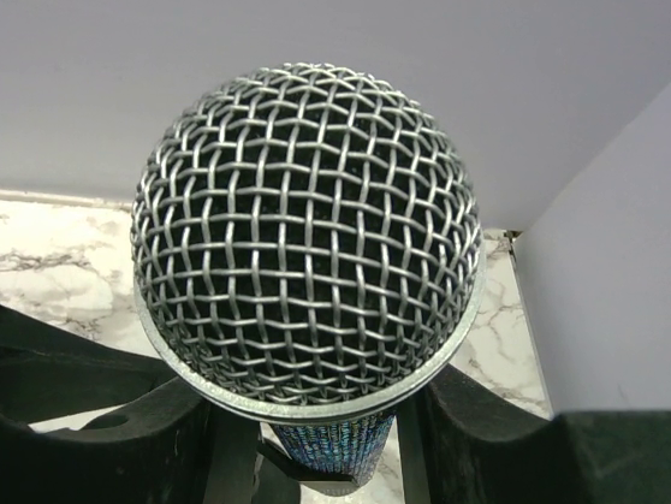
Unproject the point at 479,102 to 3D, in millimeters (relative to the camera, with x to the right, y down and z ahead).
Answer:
(144, -149, 472)

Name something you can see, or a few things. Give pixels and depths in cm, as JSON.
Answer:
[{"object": "mic", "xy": [307, 231], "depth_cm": 6.9}]

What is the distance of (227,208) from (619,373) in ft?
1.789

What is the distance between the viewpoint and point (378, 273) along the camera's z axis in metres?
0.070

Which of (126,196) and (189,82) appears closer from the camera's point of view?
(189,82)

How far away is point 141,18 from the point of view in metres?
0.382

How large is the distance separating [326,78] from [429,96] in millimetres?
415

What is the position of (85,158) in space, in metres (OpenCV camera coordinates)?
(-0.267, -0.100, 0.513)

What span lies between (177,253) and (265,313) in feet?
0.054

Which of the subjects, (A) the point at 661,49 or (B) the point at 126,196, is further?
(B) the point at 126,196

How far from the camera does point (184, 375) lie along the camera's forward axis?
3.07 inches

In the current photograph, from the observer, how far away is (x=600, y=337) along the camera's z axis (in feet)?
1.706

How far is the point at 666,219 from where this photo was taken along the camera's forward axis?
0.449 meters

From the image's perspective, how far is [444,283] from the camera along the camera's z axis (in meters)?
0.076

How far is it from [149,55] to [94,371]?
1.059ft

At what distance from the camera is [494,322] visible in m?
0.582

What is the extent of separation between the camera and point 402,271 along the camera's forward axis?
0.234 ft

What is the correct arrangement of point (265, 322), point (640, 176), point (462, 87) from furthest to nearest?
1. point (640, 176)
2. point (462, 87)
3. point (265, 322)
